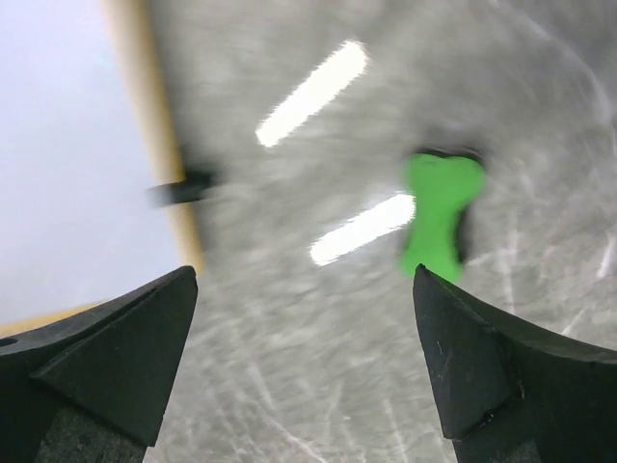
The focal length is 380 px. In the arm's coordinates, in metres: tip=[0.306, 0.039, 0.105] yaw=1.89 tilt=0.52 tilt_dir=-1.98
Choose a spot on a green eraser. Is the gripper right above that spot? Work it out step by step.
Green eraser: pixel (442, 183)
Going straight down, the gripper lands at: (369, 187)
Error right in the picture ≈ 0.041 m
Error up in the picture ≈ 0.016 m
Picture right, in the arm's axes = (cos(yaw), sin(yaw)) = (cos(1.89), sin(1.89)) = (-0.314, 0.949)
Picture up, in the arm's axes = (-sin(yaw), cos(yaw)) = (-0.949, -0.314)
Move = error right × picture right + error up × picture up = 0.041 × (-0.314, 0.949) + 0.016 × (-0.949, -0.314) = (-0.028, 0.034) m
Target = tip + move = (0.306, 0.039) + (-0.028, 0.034) = (0.278, 0.073) m
Length of the move = √((-0.028)² + 0.034²) = 0.044 m
Lined up (within 0.02 m)? 0.044 ≥ 0.02, so no
